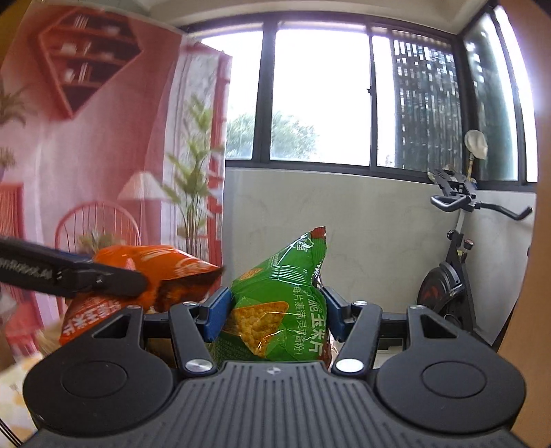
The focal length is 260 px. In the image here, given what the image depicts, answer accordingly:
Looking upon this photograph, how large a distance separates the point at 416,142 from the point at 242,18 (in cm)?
163.6

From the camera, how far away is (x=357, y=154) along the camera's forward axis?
1574 mm

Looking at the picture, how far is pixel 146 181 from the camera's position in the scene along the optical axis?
1020 millimetres

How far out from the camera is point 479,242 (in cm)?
112.3

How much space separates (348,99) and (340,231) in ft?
2.956

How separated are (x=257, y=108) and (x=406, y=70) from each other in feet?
3.756

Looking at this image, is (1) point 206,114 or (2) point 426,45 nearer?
(1) point 206,114

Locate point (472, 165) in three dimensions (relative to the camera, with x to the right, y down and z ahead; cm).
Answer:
(132.3, -43.0, 129.7)

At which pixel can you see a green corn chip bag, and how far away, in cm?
(279, 303), 11.9 cm

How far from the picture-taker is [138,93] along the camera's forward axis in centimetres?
89.1

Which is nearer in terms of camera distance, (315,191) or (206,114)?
(206,114)

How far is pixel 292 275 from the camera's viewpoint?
12.7 cm

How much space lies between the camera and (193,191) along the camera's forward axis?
1234 millimetres

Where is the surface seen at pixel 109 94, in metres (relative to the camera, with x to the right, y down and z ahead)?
(-0.672, -0.556, 0.787)

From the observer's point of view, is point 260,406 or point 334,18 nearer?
point 260,406

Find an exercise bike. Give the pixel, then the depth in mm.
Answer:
(451, 275), 1006 mm

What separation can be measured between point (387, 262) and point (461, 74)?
1.548 metres

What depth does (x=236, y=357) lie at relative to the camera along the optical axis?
0.116 metres

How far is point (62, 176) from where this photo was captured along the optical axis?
2.317ft

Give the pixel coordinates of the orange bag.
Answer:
(151,272)
